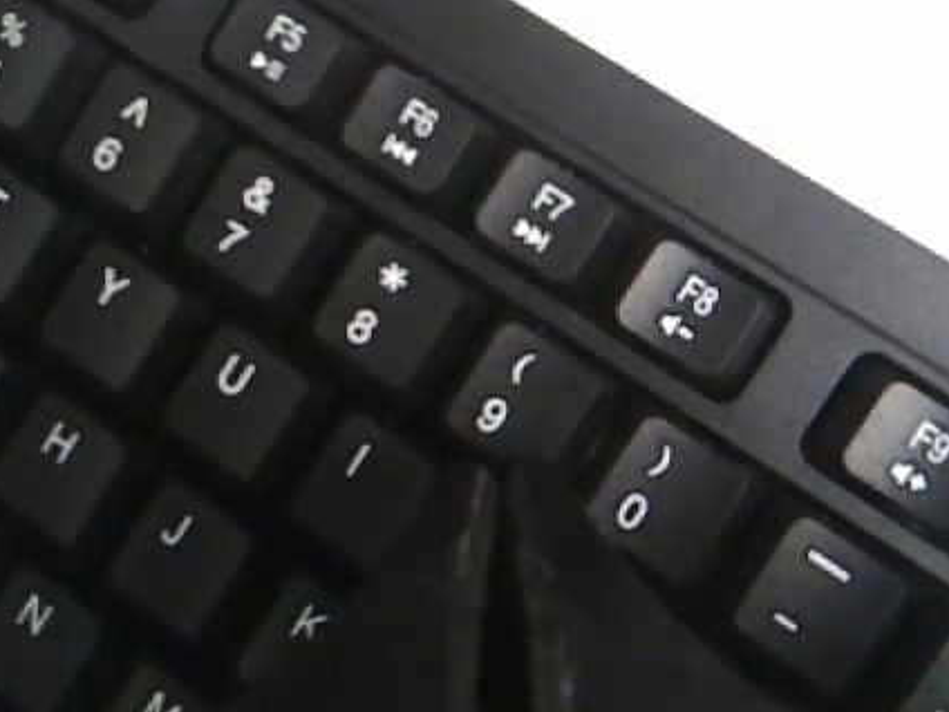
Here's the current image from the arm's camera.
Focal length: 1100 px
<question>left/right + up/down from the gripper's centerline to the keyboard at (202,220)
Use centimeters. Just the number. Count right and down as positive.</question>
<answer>[-3.5, -3.5]</answer>
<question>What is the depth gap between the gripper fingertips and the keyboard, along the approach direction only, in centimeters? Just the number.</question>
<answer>2.7</answer>
